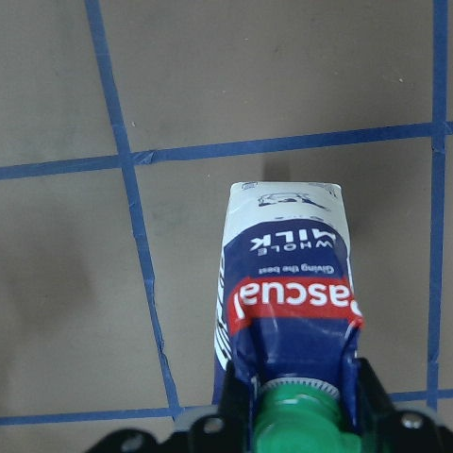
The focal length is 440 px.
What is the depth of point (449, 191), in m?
0.334
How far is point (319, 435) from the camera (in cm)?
13.3
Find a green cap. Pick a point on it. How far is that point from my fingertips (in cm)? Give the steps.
Where the fingertips would meet: pixel (297, 384), depth ≈ 16.0 cm
Green cap: pixel (297, 420), depth ≈ 13.3 cm
Ahead = object depth − fingertip depth = 13.3 − 16.0 = -2.7 cm
Right of the fingertips ≈ -0.2 cm
Down from the fingertips ≈ 0.1 cm
Distance = √(ahead² + right² + down²) = √((-2.7)² + (-0.2)² + 0.1²) = 2.7 cm
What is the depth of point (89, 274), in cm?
36.6
